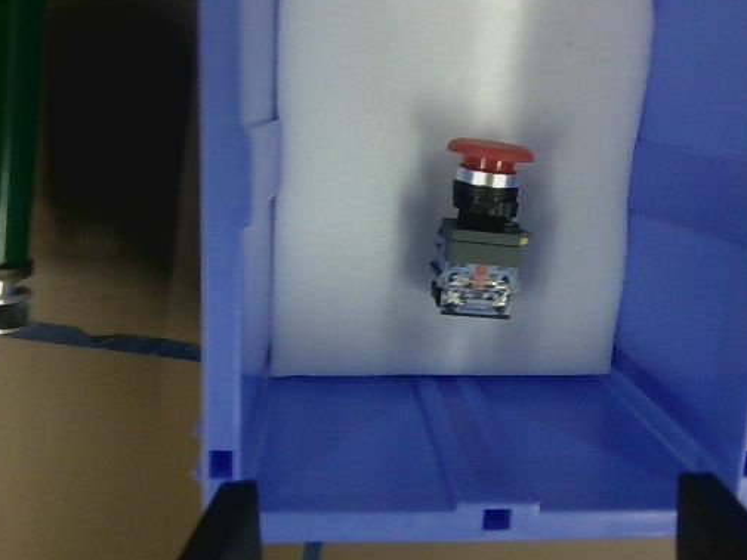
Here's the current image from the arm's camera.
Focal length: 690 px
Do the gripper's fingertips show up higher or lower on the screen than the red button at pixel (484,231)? In the picture, the gripper's fingertips appear lower than the red button at pixel (484,231).
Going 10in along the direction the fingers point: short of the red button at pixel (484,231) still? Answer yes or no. no
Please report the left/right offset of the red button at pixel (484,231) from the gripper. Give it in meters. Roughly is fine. For the fingers to line up with the red button at pixel (484,231), the hand should shift 0.02m to the right.
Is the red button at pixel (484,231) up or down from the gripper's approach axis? In the tool frame, the vertical direction toward the red button at pixel (484,231) is up.
